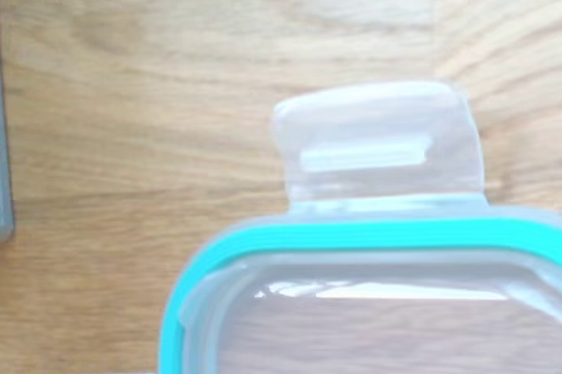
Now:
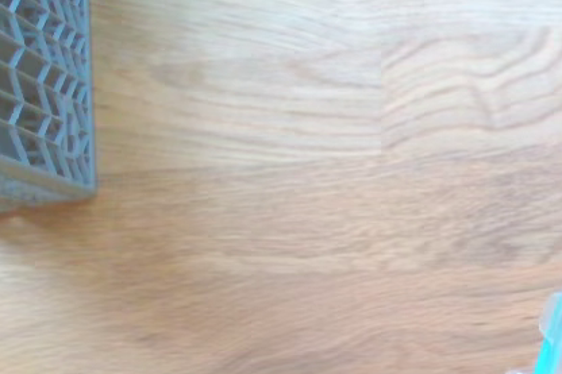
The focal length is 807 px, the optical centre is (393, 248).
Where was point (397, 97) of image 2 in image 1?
[463, 47]
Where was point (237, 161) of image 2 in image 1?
[197, 180]
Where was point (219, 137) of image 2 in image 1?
[170, 136]
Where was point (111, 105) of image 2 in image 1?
[25, 88]
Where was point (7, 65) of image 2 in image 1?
out of view
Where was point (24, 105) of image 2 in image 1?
out of view
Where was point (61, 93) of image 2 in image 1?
out of view
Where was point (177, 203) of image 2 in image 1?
[117, 251]
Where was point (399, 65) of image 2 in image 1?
out of view
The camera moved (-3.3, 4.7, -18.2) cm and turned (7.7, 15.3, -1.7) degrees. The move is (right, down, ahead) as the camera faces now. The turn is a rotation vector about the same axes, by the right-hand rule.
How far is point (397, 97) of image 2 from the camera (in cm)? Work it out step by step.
In image 1: (463, 47)
Lens distortion: small
Corrected for the turn = (463, 47) rotated by (-7.7, -15.3, 1.7) degrees = (251, 157)
Disparity in x = 251 − 397 = -146 px
Pixels from centre = 251 − 393 = -142 px
Depth = (focal length × move right − pixels from centre × move ahead) / disparity = (807 × (-3.3) − (-142) × (-18.2)) / (-146) = (-2663.1 − 2584.4) / (-146) = -5247.5 / (-146) = 35.9 cm
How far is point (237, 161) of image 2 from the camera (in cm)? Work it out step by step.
In image 1: (197, 180)
Lens distortion: small
Corrected for the turn = (197, 180) rotated by (-7.7, -15.3, 1.7) degrees = (-52, 278)
Disparity in x = -52 − 237 = -289 px
Pixels from centre = -52 − 393 = -445 px
Depth = (focal length × move right − pixels from centre × move ahead) / disparity = (807 × (-3.3) − (-445) × (-18.2)) / (-289) = (-2663.1 − 8099) / (-289) = -10762.1 / (-289) = 37.2 cm
